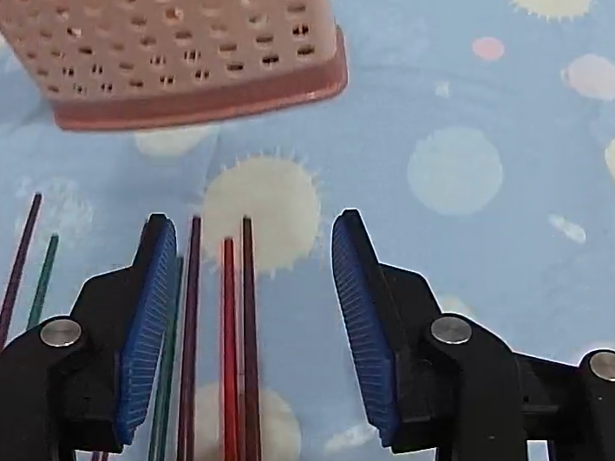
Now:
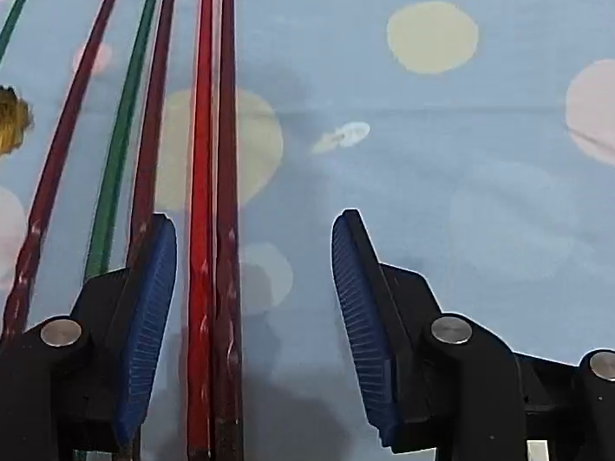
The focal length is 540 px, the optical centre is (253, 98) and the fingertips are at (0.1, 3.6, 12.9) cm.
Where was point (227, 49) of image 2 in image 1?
[250, 345]
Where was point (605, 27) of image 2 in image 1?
[601, 307]
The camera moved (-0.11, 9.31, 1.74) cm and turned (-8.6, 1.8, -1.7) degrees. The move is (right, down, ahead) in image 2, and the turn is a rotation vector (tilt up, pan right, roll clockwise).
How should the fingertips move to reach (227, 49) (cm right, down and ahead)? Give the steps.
Same point in image 1: (250, 345)
Lens distortion: too large to triangulate
Estimated depth: about 21.0 cm
Right of the camera = (x - centre x) * depth / focal length = (227 - 253) * 21.0 / 540 = -1.0 cm
Down from the camera = (y - centre y) * depth / focal length = (49 - 98) * 21.0 / 540 = -1.9 cm
Offset = (right, down, depth) - fingertips = (-1.0, -1.9, 21.0) - (0.1, 3.6, 12.9) = (-1.1, -5.5, 8.1) cm
Between the fingers? no
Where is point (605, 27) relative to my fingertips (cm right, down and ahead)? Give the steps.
Same point in image 1: (601, 307)
Lens distortion: too large to triangulate
Estimated depth: about 18.1 cm
Right of the camera: about 14.1 cm
Down from the camera: about -2.8 cm
Offset = (right, down, depth) - fingertips = (14.1, -2.8, 18.1) - (0.1, 3.6, 12.9) = (14.0, -6.4, 5.2) cm
Between the fingers? no
